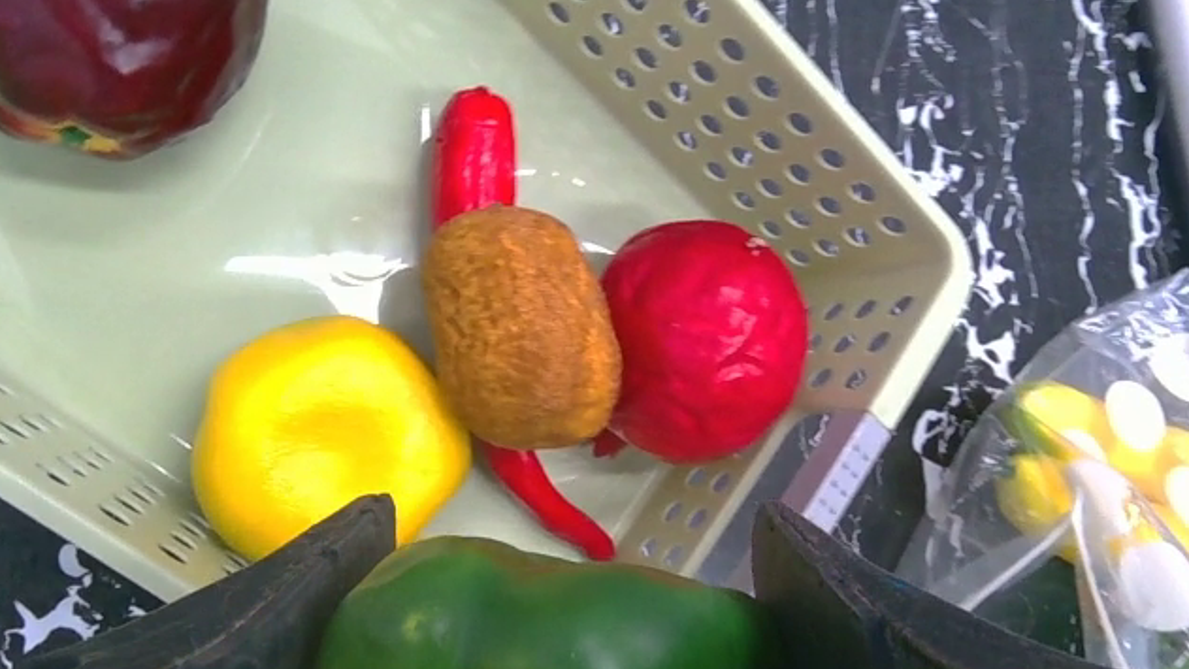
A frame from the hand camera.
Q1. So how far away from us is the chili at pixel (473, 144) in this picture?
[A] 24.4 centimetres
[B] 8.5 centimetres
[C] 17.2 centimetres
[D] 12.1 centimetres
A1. A

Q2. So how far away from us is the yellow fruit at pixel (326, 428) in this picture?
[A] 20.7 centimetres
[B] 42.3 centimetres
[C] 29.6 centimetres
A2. A

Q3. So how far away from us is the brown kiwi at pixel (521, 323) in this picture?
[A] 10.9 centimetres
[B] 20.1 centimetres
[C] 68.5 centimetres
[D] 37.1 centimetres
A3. B

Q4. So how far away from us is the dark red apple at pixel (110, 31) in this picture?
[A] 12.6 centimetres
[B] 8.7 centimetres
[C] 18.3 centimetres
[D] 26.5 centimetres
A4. C

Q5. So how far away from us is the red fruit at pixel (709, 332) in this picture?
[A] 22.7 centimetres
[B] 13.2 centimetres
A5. A

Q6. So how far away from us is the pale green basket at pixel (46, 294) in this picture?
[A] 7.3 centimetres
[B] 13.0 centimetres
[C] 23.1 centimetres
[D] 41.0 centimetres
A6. C

